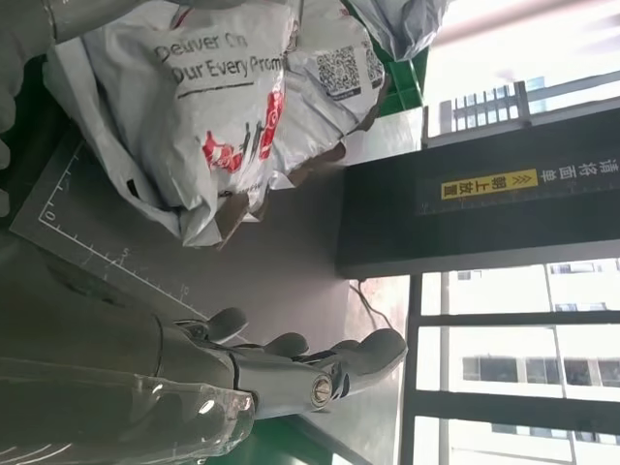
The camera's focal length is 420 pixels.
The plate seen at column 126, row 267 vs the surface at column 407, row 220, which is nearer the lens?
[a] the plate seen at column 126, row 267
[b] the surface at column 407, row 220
a
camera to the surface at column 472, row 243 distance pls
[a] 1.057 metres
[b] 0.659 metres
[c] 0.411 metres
c
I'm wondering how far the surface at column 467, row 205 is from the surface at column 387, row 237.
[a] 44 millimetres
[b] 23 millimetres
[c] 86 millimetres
c
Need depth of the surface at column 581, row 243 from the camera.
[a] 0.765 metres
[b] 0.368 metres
b
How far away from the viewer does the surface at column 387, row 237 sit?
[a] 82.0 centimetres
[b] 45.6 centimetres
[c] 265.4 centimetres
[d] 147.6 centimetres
b
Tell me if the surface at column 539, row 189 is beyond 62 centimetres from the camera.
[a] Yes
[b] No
b
